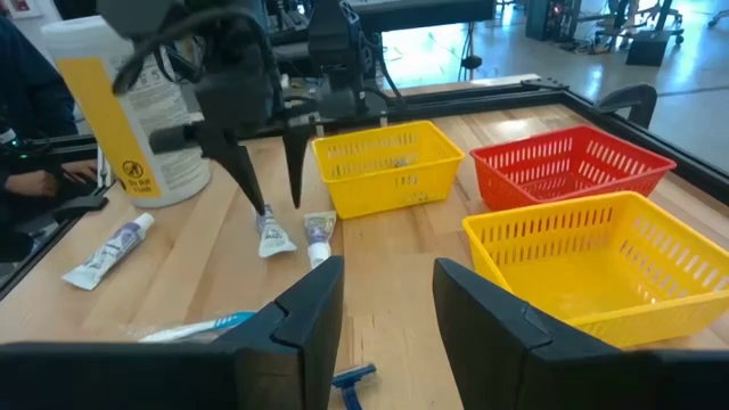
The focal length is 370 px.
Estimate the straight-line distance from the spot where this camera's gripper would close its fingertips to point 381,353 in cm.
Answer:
18.2

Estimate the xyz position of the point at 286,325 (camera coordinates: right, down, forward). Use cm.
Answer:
(-1.3, 2.1, 6.5)

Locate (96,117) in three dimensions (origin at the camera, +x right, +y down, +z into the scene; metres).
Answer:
(-0.290, -0.098, 0.403)

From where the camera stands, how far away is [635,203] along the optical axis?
30.0cm

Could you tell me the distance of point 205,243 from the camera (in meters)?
0.399

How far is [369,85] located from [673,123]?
267.6 cm

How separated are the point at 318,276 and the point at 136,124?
0.415m

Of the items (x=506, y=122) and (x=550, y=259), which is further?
(x=506, y=122)

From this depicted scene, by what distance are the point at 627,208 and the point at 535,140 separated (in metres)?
0.128

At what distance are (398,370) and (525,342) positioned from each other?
217mm

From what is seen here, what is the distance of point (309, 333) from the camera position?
0.209ft

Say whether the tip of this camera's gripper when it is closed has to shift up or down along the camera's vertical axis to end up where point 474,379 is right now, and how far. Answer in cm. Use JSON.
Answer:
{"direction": "down", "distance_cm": 1.8}

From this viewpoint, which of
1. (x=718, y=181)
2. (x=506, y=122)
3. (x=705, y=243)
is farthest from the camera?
(x=506, y=122)

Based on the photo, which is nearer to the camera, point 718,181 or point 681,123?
point 718,181

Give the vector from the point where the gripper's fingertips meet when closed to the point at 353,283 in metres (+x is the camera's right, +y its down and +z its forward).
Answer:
(-0.017, 0.049, 0.221)

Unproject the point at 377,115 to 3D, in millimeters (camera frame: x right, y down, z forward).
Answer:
(28, -148, 603)

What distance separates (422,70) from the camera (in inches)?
131.85

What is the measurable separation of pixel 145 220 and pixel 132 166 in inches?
2.77

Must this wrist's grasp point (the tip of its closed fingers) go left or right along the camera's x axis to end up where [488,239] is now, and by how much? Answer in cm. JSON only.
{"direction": "right", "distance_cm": 9.4}

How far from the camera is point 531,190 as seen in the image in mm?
422

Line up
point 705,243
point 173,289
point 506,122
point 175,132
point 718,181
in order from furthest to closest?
point 506,122 → point 718,181 → point 173,289 → point 175,132 → point 705,243

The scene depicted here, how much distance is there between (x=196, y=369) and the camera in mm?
34

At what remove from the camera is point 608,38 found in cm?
378.9

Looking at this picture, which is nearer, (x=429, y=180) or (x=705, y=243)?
(x=705, y=243)

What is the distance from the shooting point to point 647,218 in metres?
0.292

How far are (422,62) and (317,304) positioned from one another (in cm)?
384.7

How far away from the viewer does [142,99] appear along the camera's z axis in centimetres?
40.3
